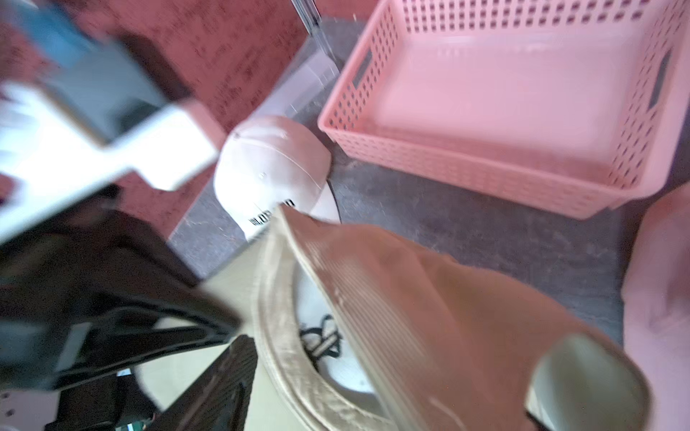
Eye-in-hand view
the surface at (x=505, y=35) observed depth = 35.3 cm.
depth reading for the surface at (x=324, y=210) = 38.6 cm.
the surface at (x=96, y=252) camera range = 10.4 cm.
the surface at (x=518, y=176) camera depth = 23.4 cm.
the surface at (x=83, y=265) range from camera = 9.7 cm.
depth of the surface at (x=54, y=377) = 10.5 cm.
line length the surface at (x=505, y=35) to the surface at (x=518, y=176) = 25.0 cm.
